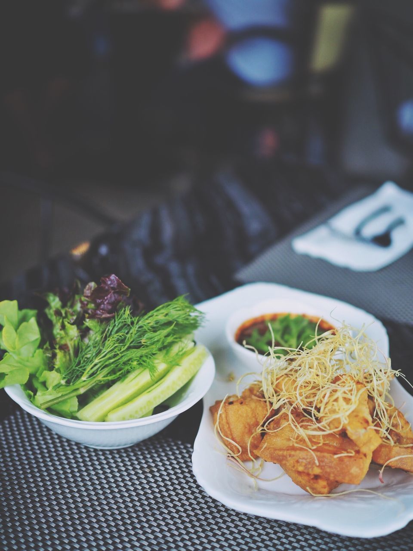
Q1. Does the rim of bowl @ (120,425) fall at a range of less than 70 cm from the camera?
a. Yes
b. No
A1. a

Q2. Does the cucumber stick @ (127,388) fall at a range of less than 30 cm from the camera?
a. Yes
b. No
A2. b

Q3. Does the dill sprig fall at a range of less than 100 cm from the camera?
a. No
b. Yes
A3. b

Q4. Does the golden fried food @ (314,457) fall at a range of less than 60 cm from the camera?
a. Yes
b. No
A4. a

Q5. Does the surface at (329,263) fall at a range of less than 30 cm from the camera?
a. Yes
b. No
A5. b

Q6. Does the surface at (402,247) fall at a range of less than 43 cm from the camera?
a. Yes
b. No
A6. b

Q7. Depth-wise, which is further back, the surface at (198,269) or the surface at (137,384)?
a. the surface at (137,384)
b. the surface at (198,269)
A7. b

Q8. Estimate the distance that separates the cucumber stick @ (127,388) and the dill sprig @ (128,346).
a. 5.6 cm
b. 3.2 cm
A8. b

